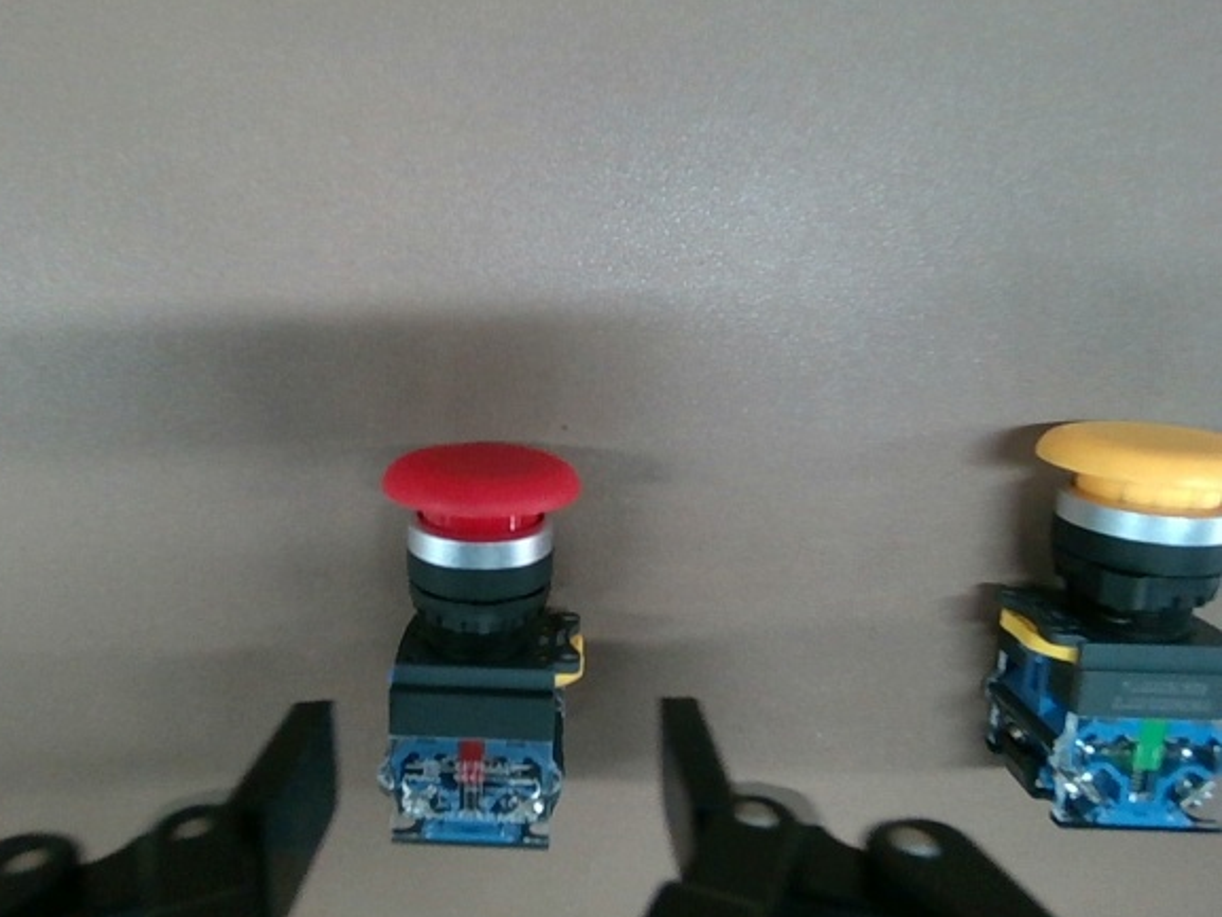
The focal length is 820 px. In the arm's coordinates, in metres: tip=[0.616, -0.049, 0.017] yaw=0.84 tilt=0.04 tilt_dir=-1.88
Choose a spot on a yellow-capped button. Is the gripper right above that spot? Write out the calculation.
Yellow-capped button: at (1127, 625)
Going straight down, the gripper lands at: (495, 733)
Offset right in the image ≈ 0.121 m
Offset up in the image ≈ 0.022 m
Image right, in the arm's axes = (cos(yaw), sin(yaw)) = (cos(0.84), sin(0.84)) = (0.667, 0.745)
Image up, in the arm's axes = (-sin(yaw), cos(yaw)) = (-0.745, 0.667)
Move = offset right × image right + offset up × image up = 0.121 × (0.667, 0.745) + 0.022 × (-0.745, 0.667) = (0.064, 0.105) m
Target = tip + move = (0.616, -0.049) + (0.064, 0.105) = (0.680, 0.056) m
Length of the move = √(0.064² + 0.105²) = 0.123 m
Lined up (within 0.02 m)? 0.123 ≥ 0.02, so no
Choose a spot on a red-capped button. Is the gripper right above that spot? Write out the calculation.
Red-capped button: at (483, 625)
Going straight down, the gripper lands at: (495, 733)
Offset right in the image ≈ -0.001 m
Offset up in the image ≈ 0.025 m
Image right, in the arm's axes = (cos(yaw), sin(yaw)) = (cos(0.84), sin(0.84)) = (0.667, 0.745)
Image up, in the arm's axes = (-sin(yaw), cos(yaw)) = (-0.745, 0.667)
Move = offset right × image right + offset up × image up = -0.001 × (0.667, 0.745) + 0.025 × (-0.745, 0.667) = (-0.019, 0.016) m
Target = tip + move = (0.616, -0.049) + (-0.019, 0.016) = (0.597, -0.033) m
Length of the move = √((-0.019)² + 0.016²) = 0.025 m
Lined up (within 0.02 m)? 0.025 ≥ 0.02, so no
